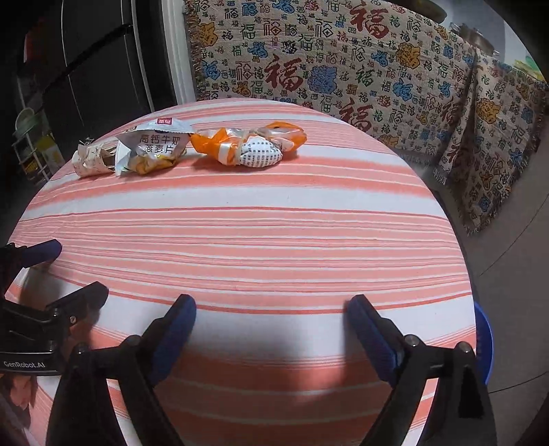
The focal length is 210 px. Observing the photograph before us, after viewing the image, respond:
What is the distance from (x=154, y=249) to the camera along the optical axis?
0.445 ft

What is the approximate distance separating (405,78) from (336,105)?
0.26 m

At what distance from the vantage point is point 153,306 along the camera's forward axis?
110 millimetres

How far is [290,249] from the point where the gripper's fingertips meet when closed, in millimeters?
30

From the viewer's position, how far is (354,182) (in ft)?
0.60

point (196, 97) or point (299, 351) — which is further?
point (196, 97)

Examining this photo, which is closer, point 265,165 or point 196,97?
point 265,165

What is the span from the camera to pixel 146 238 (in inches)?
5.58

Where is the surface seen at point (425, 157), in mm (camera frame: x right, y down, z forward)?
(606, -303, 616)

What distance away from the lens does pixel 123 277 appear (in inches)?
4.74

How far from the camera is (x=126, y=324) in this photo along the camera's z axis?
0.330 ft

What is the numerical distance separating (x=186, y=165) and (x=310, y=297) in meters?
0.18

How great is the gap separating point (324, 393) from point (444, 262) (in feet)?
0.45

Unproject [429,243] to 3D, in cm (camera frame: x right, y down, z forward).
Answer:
(13.3, 0.7, 13.9)

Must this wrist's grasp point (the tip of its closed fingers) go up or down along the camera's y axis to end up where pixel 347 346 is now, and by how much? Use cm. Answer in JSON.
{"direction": "down", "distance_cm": 2.4}

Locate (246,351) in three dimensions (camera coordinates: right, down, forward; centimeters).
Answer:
(-1.3, 6.1, 9.7)

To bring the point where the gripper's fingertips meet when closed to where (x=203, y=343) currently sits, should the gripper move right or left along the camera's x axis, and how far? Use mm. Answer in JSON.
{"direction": "left", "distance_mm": 37}

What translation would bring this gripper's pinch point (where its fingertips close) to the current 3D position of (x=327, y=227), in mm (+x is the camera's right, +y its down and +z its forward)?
(40, -42, 19)

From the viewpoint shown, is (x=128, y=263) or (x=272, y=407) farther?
(x=128, y=263)

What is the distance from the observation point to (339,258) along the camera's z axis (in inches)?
5.21

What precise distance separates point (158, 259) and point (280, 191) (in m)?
0.11

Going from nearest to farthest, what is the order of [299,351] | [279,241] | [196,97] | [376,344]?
[376,344], [299,351], [279,241], [196,97]

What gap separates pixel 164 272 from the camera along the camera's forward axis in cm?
12.5

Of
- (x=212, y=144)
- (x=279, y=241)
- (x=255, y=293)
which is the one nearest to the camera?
(x=255, y=293)

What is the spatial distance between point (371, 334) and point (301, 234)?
8.3 cm

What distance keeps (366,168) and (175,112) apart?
1.186ft

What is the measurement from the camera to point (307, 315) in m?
0.11
